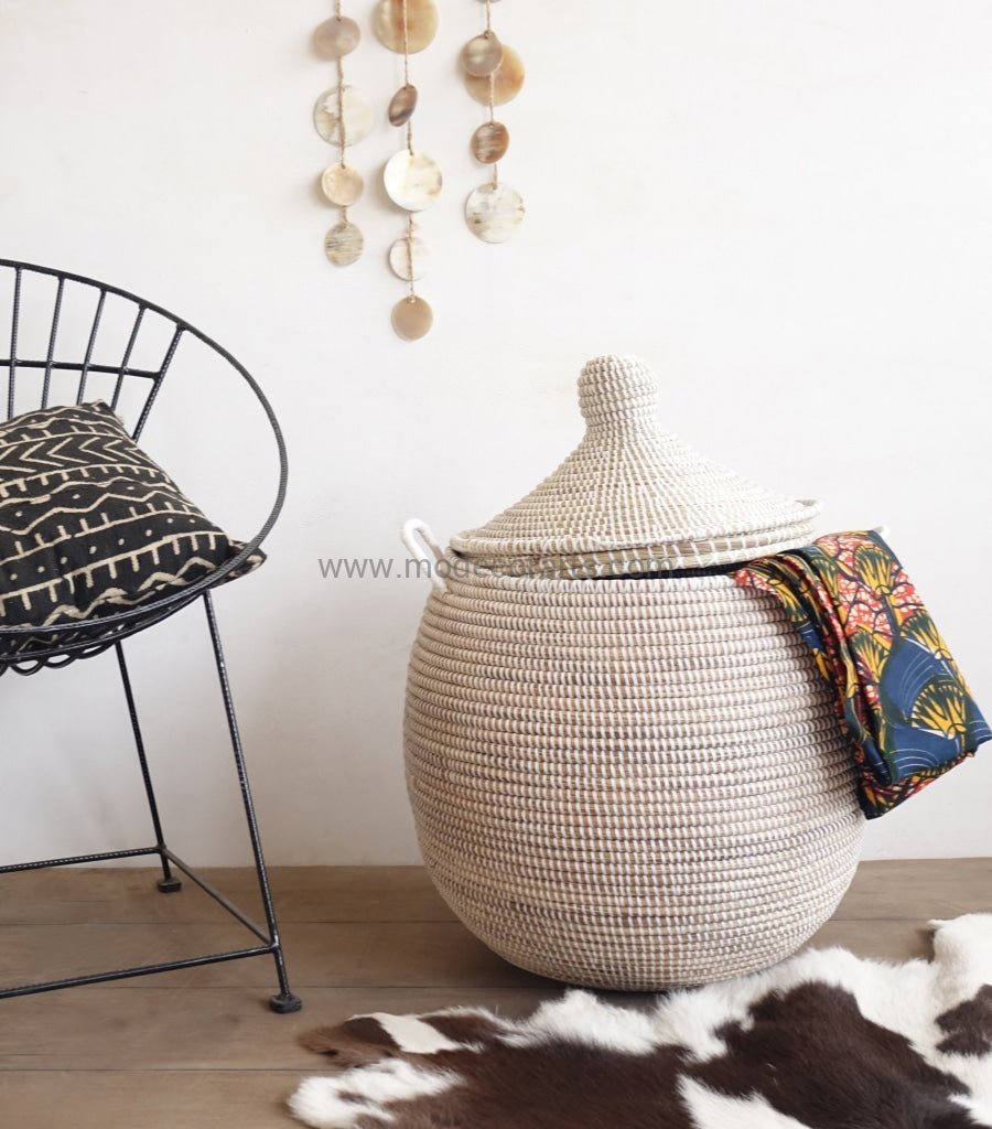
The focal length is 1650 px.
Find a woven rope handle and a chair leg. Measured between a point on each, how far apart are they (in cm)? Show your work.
Woven rope handle: pixel (418, 552), depth ≈ 165.3 cm
Chair leg: pixel (265, 890), depth ≈ 159.4 cm
Offset across the image ≈ 35.8 cm
Depth offset = 165.3 - 159.4 = 5.9 cm
Total distance = sqrt(offset across the image^2 + depth offset^2) = sqrt(35.8^2 + 5.9^2) = 36.3 cm
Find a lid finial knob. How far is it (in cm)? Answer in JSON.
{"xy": [617, 393], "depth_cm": 164.0}
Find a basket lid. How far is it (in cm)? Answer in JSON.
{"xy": [634, 498], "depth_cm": 158.3}
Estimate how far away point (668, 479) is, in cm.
160.3
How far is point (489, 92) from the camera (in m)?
1.94
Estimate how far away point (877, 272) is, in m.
1.96
